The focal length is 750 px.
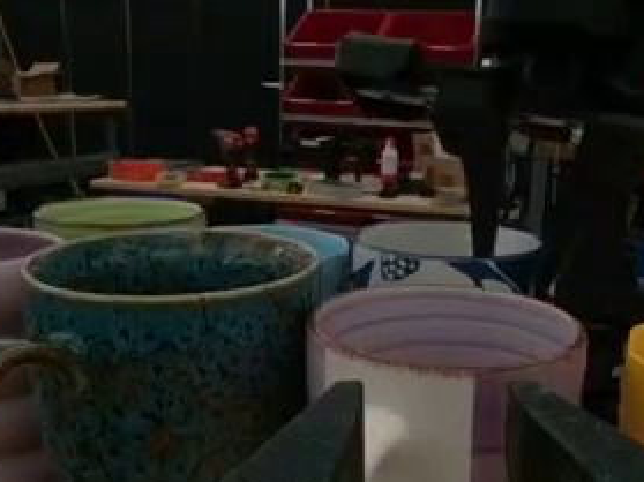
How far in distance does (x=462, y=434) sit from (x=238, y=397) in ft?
0.244

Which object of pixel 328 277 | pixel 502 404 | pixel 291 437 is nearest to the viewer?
pixel 291 437

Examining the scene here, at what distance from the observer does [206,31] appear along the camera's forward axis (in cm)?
491.3

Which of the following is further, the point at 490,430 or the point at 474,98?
the point at 474,98

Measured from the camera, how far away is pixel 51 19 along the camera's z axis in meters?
5.089

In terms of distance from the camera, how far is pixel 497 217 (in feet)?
1.015

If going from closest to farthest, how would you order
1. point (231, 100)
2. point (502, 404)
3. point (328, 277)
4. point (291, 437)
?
point (291, 437), point (502, 404), point (328, 277), point (231, 100)

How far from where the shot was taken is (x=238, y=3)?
193.36 inches

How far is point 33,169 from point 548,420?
12.697 ft

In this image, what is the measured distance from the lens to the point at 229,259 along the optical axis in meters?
0.306

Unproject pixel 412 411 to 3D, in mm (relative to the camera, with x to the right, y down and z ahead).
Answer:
(25, 46, 199)

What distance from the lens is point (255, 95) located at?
191.95 inches

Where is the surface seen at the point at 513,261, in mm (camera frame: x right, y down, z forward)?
(77, 8, 297)

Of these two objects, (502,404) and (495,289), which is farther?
(495,289)

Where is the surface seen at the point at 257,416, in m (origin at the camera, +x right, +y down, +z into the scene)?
(-0.021, 0.057, 0.240)

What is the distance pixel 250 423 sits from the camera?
240 mm

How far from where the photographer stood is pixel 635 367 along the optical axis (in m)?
0.215

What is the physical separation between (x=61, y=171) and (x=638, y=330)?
3.756 m

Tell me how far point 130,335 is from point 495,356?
0.402 ft

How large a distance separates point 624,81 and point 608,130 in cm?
2.1

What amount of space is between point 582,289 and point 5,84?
434.9 cm

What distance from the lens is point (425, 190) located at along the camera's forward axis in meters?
3.380

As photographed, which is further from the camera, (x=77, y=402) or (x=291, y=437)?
(x=77, y=402)
